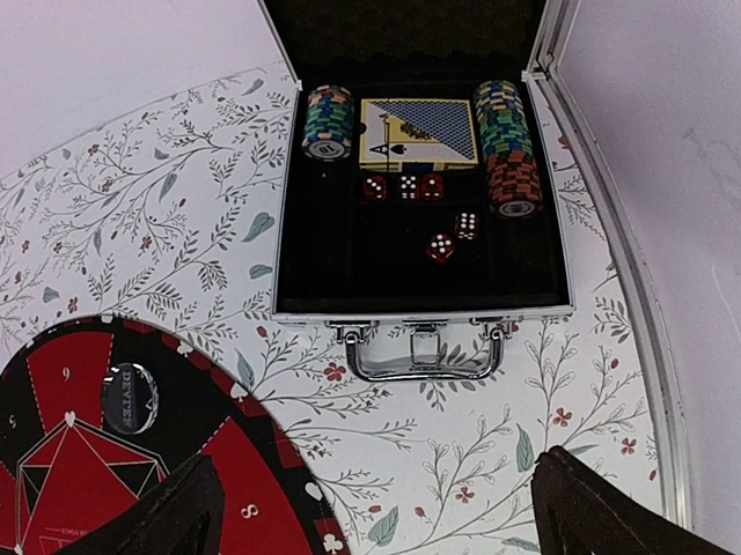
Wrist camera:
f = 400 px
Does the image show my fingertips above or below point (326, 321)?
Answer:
The fingertips appear below point (326, 321) in the image.
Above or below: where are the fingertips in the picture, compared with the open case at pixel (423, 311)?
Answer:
In the picture, the fingertips are below the open case at pixel (423, 311).
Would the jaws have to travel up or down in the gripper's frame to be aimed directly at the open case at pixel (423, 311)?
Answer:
Shift down.
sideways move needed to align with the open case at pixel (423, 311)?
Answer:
Estimate: 31 mm to the right.
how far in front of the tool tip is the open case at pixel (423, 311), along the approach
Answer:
Something like 149 mm.
